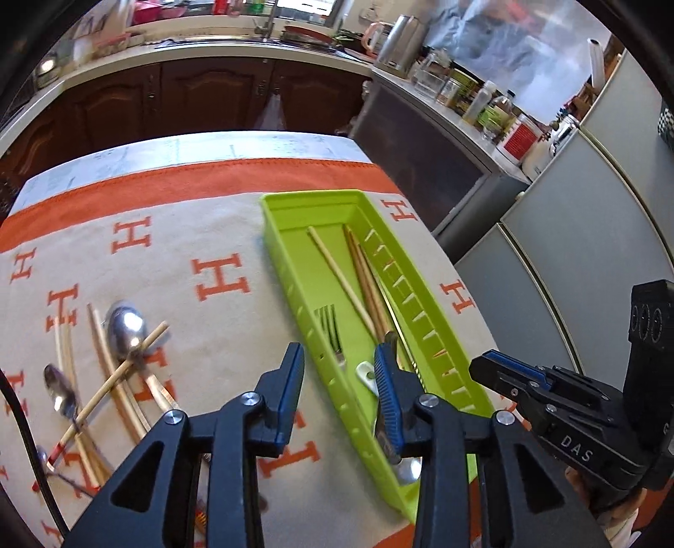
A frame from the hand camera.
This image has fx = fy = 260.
**Please compare the surface at (x=184, y=273) and the surface at (x=472, y=146) and say which is nearer to the camera.
[a] the surface at (x=472, y=146) [b] the surface at (x=184, y=273)**
[b]

**Which of the surface at (x=193, y=424) and the surface at (x=343, y=208) is the camera farther from?
[a] the surface at (x=343, y=208) [b] the surface at (x=193, y=424)**
[a]

**Pick the farther one: the surface at (x=231, y=430) or the surface at (x=207, y=171).
[a] the surface at (x=207, y=171) [b] the surface at (x=231, y=430)**
[a]

**At what distance from the camera does the surface at (x=304, y=462) appear?
[a] 0.054 m [b] 0.268 m [c] 0.092 m [d] 0.158 m**
[d]

**In three-dimensional space, how far apart are the surface at (x=343, y=208) and the surface at (x=207, y=171)?
[a] 0.095 m [b] 0.183 m**
[b]

